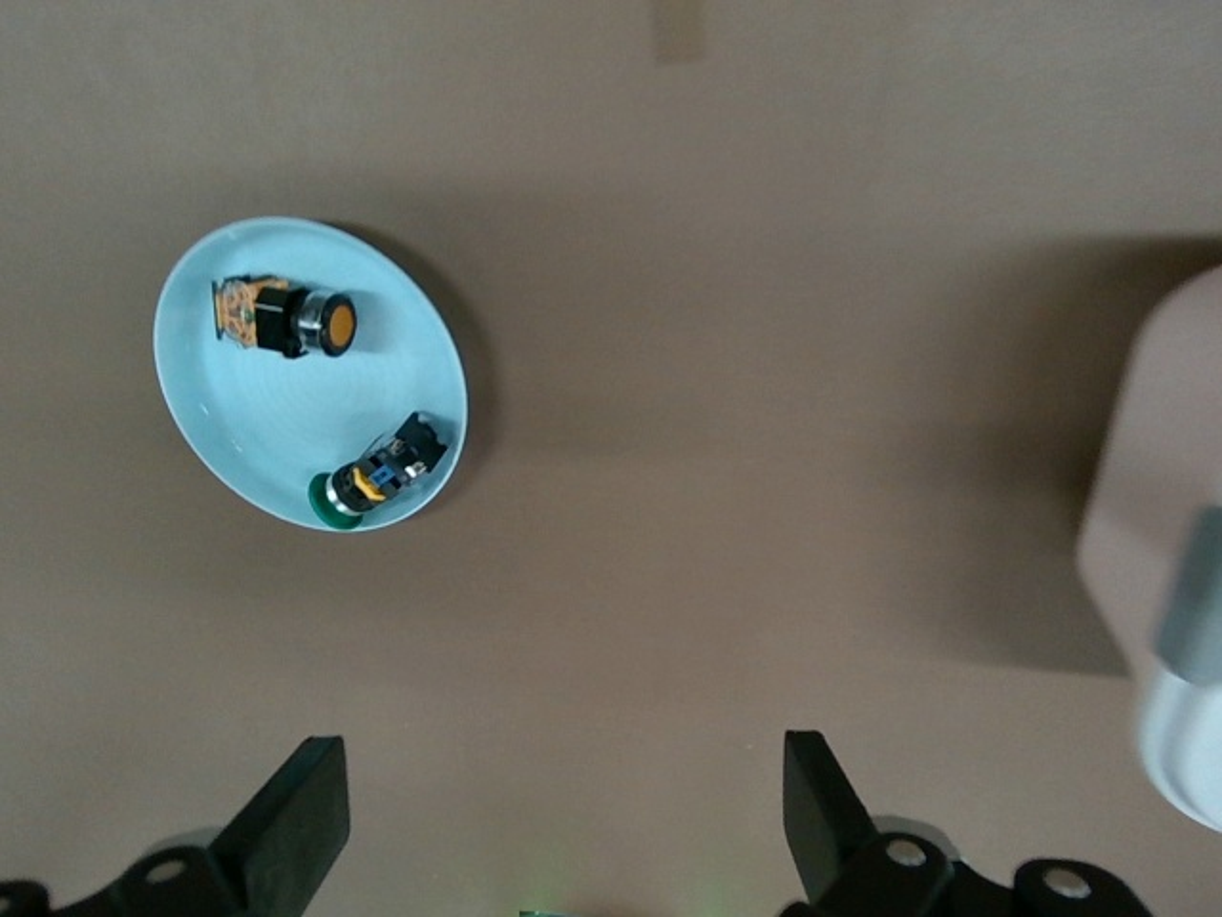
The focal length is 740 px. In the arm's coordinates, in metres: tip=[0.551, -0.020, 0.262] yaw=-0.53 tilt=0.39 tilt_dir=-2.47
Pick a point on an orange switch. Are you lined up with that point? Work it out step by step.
Orange switch: at (289, 319)
Going straight down, the gripper lands at: (666, 369)
Gap right in the image ≈ -0.196 m
Gap up in the image ≈ 0.034 m
Image right, in the arm's axes = (cos(yaw), sin(yaw)) = (cos(-0.53), sin(-0.53)) = (0.863, -0.506)
Image up, in the arm's axes = (-sin(yaw), cos(yaw)) = (0.506, 0.863)
Move = gap right × image right + gap up × image up = -0.196 × (0.863, -0.506) + 0.034 × (0.506, 0.863) = (-0.152, 0.129) m
Target = tip + move = (0.551, -0.020) + (-0.152, 0.129) = (0.399, 0.109) m
Length of the move = √((-0.152)² + 0.129²) = 0.199 m
Lined up (within 0.02 m)? 0.199 ≥ 0.02, so no
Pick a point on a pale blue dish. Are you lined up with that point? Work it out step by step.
Pale blue dish: at (212, 400)
Going straight down, the gripper lands at: (666, 369)
Gap right in the image ≈ -0.273 m
Gap up in the image ≈ -0.023 m
Image right, in the arm's axes = (cos(yaw), sin(yaw)) = (cos(-0.53), sin(-0.53)) = (0.863, -0.506)
Image up, in the arm's axes = (-sin(yaw), cos(yaw)) = (0.506, 0.863)
Move = gap right × image right + gap up × image up = -0.273 × (0.863, -0.506) + (-0.023) × (0.506, 0.863) = (-0.247, 0.118) m
Target = tip + move = (0.551, -0.020) + (-0.247, 0.118) = (0.304, 0.098) m
Length of the move = √((-0.247)² + 0.118²) = 0.274 m
Lined up (within 0.02 m)? 0.274 ≥ 0.02, so no
